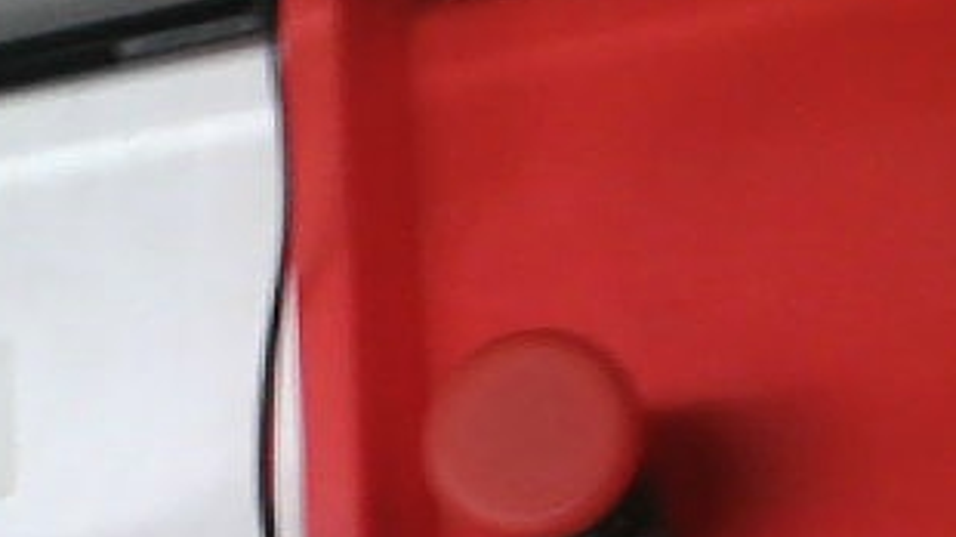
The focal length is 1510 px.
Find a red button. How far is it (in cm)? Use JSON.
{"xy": [535, 424], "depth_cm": 25.9}
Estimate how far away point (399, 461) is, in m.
0.33
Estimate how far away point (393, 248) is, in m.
0.35
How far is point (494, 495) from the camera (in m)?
0.26
